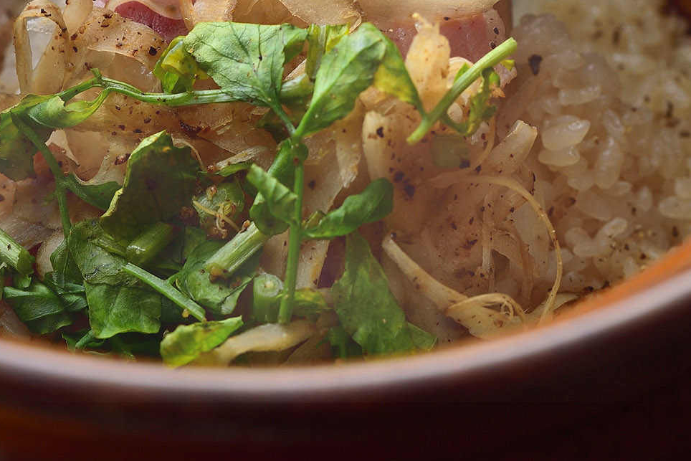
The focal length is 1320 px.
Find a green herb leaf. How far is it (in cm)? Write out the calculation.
Position in the image: (369, 302)
Edges: (345, 241), (388, 354)
Apparent size = √((388 − 345)² + (354 − 241)²) = 121 px
True size ≈ 1.8 cm
Distance from the camera = focal length × true size / apparent size = 1320 × 1.8 / 121 = 19.6 cm
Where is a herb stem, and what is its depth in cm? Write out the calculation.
Position in the image: (292, 248)
Edges: (284, 321), (300, 162)
Apparent size = √((300 − 284)² + (321 − 162)²) = 160 px
True size ≈ 2.3 cm
Distance from the camera = focal length × true size / apparent size = 1320 × 2.3 / 160 = 19.0 cm
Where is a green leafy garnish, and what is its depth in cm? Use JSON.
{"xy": [194, 208], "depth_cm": 20.3}
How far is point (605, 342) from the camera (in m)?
0.140
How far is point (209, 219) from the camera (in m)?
0.201
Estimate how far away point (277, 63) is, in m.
0.197
